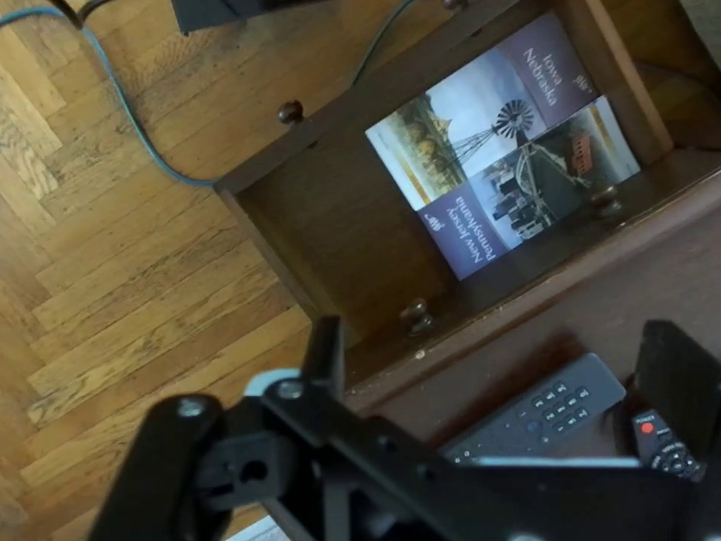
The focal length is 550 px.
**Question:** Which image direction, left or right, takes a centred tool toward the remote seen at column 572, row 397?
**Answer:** Right.

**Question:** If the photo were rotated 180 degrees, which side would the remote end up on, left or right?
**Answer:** Left.

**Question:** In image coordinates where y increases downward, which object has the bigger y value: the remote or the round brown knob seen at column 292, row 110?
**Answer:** The remote.

